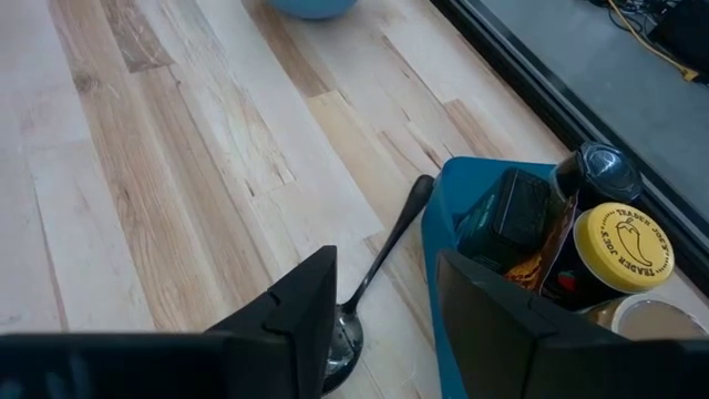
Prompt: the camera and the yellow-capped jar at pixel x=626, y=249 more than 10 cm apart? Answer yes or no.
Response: Yes

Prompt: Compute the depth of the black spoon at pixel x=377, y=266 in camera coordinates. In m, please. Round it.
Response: ~0.27 m

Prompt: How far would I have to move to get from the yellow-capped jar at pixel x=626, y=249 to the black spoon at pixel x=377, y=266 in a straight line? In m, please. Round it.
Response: ~0.15 m

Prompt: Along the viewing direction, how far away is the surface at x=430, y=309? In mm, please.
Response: ~268 mm

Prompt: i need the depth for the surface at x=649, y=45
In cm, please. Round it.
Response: ~217 cm

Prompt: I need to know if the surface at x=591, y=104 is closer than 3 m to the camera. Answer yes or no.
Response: Yes

